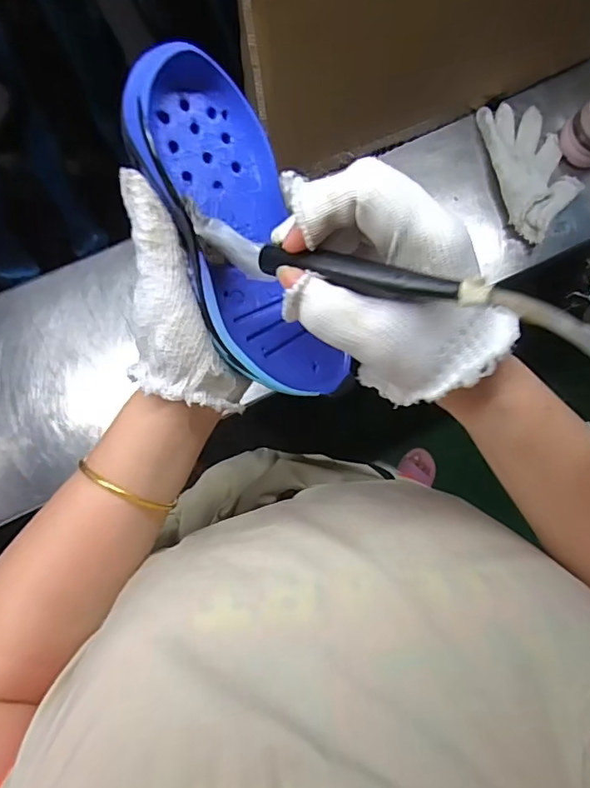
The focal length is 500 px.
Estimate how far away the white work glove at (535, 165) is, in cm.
64.1
